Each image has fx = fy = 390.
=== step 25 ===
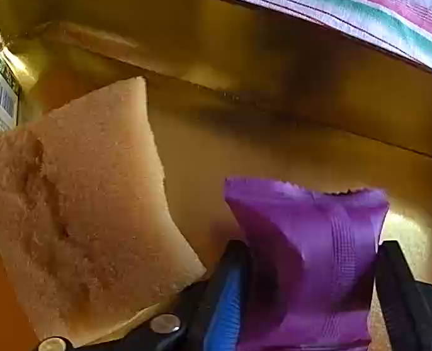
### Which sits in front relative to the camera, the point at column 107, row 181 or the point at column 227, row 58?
The point at column 107, row 181

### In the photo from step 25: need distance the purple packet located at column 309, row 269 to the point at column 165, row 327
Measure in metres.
About 0.042 metres

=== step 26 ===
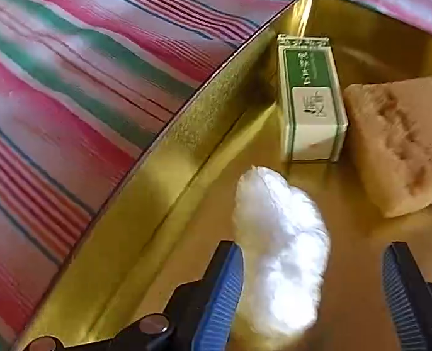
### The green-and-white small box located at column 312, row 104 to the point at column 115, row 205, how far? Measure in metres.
About 0.107 metres

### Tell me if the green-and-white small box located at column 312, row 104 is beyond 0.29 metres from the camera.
No

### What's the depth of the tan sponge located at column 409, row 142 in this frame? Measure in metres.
About 0.169 metres

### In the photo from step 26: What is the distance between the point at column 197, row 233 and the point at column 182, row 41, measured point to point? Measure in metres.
About 0.141 metres

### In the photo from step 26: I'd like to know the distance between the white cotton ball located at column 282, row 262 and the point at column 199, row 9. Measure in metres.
About 0.213 metres

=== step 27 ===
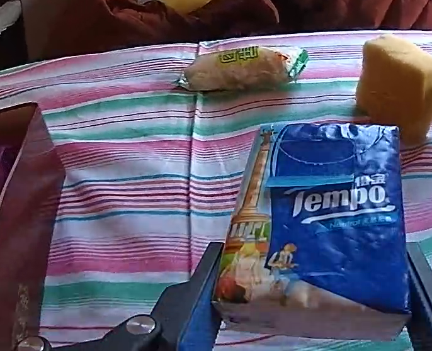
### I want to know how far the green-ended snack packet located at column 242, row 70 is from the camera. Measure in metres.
About 0.303 metres

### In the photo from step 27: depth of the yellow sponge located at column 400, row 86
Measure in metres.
About 0.236 metres

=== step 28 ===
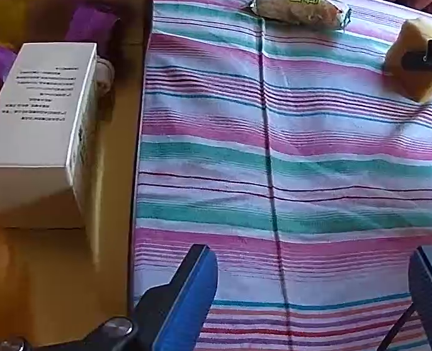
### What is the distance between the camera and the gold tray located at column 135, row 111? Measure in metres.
About 0.263 metres

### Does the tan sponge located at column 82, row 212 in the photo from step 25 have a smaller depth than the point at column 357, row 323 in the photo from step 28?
Yes

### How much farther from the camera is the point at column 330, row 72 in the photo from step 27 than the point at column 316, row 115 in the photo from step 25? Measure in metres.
0.165 metres

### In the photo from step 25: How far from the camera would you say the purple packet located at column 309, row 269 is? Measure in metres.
About 0.100 metres

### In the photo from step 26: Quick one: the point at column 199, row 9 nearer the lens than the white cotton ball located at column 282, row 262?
No

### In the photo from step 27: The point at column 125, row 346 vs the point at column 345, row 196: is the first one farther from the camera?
No

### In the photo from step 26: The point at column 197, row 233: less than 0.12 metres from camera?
No

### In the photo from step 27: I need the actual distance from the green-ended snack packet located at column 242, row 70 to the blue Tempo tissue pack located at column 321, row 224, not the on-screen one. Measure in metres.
About 0.224 metres

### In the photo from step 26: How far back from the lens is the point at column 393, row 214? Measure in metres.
About 0.169 metres

